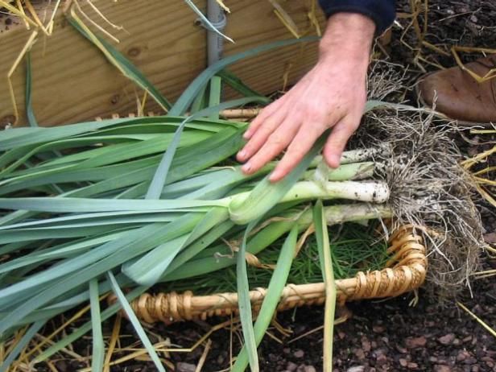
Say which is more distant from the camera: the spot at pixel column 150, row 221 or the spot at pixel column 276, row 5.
The spot at pixel column 276, row 5
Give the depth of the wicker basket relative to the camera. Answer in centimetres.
128 cm
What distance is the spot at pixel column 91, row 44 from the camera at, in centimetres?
140 cm
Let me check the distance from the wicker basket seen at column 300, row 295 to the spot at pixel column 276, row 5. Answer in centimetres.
40 cm
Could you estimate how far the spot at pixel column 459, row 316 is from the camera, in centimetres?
138 cm
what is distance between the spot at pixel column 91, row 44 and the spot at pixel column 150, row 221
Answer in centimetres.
28 cm
